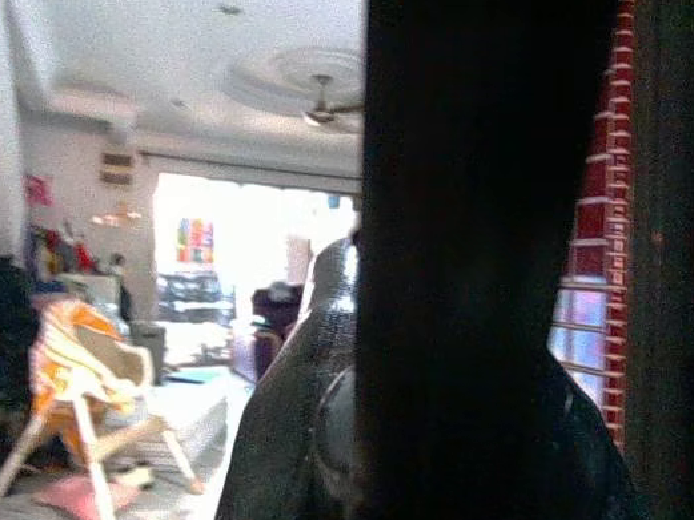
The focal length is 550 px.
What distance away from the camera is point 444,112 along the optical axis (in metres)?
0.048

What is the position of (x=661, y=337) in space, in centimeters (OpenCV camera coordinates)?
(37.8, 9.3, 64.0)

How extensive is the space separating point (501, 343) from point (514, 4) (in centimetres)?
3.2

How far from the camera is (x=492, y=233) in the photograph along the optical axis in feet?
0.168

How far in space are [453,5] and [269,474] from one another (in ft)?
0.163

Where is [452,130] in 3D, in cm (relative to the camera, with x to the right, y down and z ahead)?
(0.9, -1.2, 4.8)

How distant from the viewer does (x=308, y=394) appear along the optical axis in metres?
0.062

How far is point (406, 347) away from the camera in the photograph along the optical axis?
0.057m

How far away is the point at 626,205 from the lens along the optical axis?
0.669m

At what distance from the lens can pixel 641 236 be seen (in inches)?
25.95

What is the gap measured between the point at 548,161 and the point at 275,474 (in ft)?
0.139

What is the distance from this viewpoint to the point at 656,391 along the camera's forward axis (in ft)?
2.068

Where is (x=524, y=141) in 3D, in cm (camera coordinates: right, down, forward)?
(1.6, -1.1, 4.8)

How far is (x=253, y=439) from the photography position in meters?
0.063

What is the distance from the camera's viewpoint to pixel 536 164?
4.9cm
